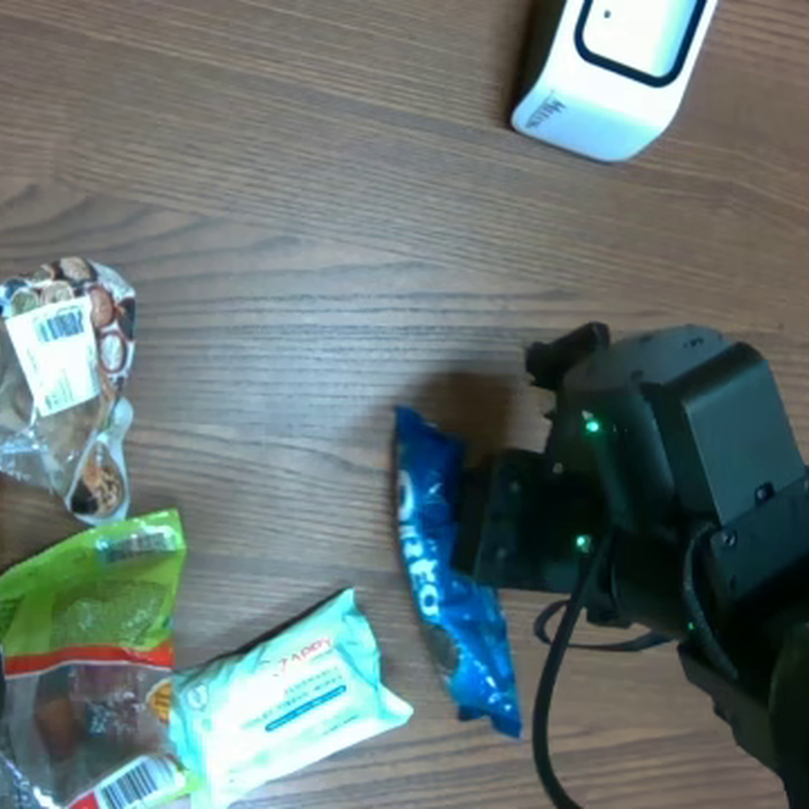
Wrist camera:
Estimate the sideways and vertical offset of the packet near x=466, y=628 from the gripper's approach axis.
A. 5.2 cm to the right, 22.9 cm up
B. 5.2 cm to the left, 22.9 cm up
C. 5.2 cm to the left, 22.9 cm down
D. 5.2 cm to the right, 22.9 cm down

D

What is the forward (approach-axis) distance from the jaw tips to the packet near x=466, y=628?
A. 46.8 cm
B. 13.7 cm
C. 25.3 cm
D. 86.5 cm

C

